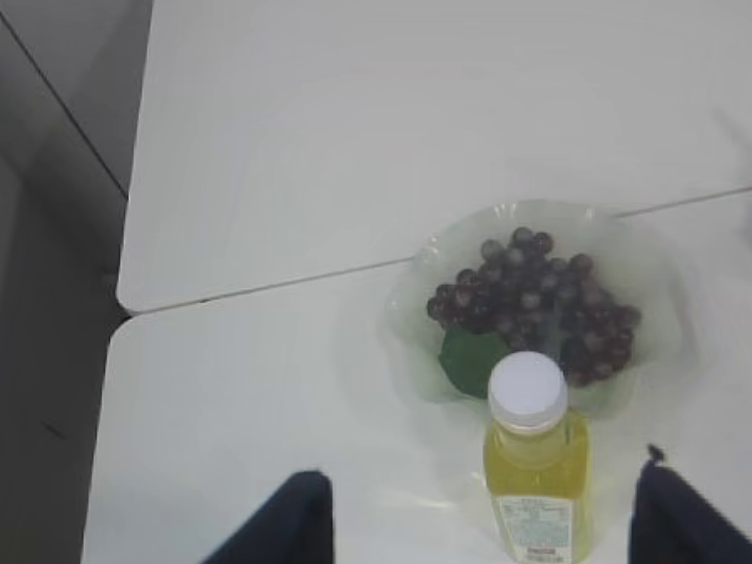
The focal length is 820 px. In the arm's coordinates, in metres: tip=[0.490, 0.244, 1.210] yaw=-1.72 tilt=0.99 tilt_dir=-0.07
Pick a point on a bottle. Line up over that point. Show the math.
Bottle: pixel (537, 451)
Spot straight below the gripper: below the image
Gap right in the image ≈ 0.000 m
Gap up in the image ≈ 0.149 m
Image right, in the arm's axes = (cos(yaw), sin(yaw)) = (cos(-1.72), sin(-1.72)) = (-0.149, -0.989)
Image up, in the arm's axes = (-sin(yaw), cos(yaw)) = (0.989, -0.149)
Move = gap right * image right + gap up * image up = 0.000 * (-0.149, -0.989) + 0.149 * (0.989, -0.149) = (0.147, -0.022) m
Target = tip + move = (0.490, 0.244) + (0.147, -0.022) = (0.637, 0.222) m
Length of the move = sqrt(0.147^2 + (-0.022)^2) = 0.149 m
Lined up before moving (within 0.02 m)? 0.149 >= 0.02, so no
